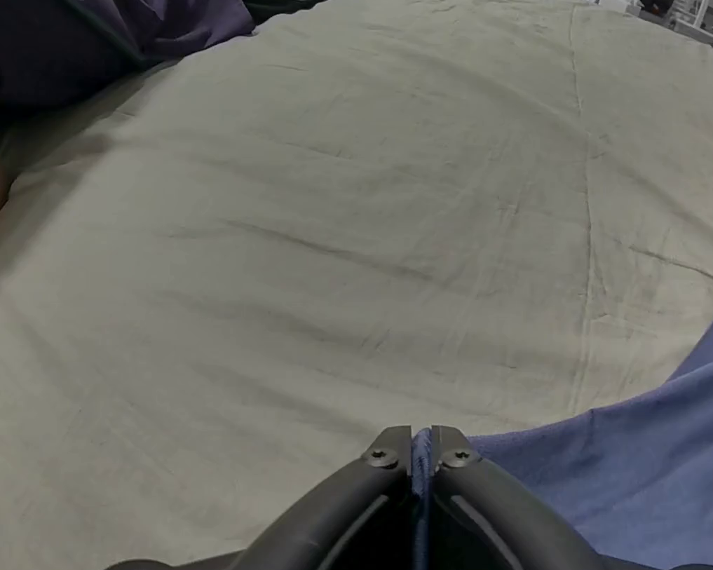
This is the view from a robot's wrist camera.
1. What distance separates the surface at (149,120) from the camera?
32.7 cm
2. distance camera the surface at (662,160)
25.7 cm
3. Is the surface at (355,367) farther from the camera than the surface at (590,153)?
no
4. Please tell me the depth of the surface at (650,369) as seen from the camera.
16.1 cm
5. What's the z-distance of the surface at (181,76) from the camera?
38.3 cm
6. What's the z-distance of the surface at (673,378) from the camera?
15.4 cm
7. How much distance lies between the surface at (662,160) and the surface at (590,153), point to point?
7.5 cm
